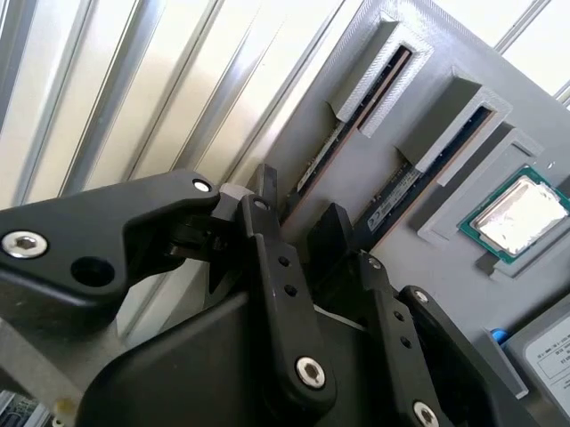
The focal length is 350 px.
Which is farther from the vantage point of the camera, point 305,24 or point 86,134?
point 86,134

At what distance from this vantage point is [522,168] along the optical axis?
0.145 m

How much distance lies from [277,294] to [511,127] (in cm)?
12.2

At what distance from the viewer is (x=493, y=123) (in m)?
0.123

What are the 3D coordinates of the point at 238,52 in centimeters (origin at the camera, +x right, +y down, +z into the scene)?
(-1.8, -6.4, 14.0)

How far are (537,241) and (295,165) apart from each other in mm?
118

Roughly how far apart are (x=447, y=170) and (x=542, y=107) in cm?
5.3

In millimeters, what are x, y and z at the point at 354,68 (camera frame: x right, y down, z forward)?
(27, -54, 132)

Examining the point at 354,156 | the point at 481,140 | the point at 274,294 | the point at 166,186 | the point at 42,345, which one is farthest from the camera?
the point at 354,156

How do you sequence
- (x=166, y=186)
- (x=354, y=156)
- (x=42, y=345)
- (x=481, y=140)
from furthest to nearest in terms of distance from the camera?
1. (x=354, y=156)
2. (x=481, y=140)
3. (x=166, y=186)
4. (x=42, y=345)

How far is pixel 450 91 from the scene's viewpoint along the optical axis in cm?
13.5

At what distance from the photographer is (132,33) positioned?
0.136m

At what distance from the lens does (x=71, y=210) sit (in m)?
0.071

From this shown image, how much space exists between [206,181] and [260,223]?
24 mm

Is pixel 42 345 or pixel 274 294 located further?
pixel 274 294

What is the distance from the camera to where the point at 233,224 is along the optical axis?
113 millimetres

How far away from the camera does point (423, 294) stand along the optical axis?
12.4cm

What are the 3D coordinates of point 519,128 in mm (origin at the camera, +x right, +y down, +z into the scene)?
(97, -35, 144)

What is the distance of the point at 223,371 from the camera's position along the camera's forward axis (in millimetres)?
63

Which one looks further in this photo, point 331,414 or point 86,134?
point 86,134

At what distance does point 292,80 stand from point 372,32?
0.116 feet

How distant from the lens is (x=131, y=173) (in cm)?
16.5
